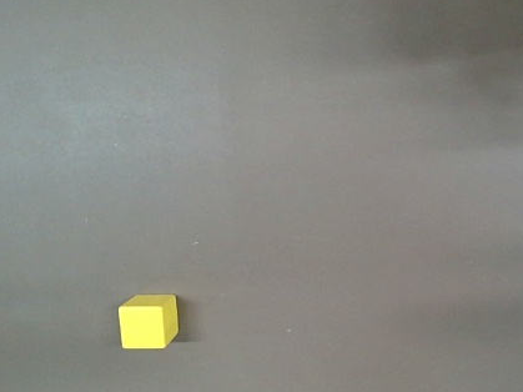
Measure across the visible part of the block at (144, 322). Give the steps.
Physical size ≈ 6.3 cm
Edges: (120, 322), (177, 322)
Size in the image = 177 - 120 = 57 px
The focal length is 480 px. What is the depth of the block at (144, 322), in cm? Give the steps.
Depth = focal length · physical size / size in the image = 480 · 6.3 / 57 = 53.1 cm
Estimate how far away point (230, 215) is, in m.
0.563
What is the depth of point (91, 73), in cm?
53.9
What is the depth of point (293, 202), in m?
0.559
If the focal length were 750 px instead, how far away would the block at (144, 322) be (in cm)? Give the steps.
Depth = focal length · physical size / size in the image = 750 · 6.3 / 57 = 82.9 cm
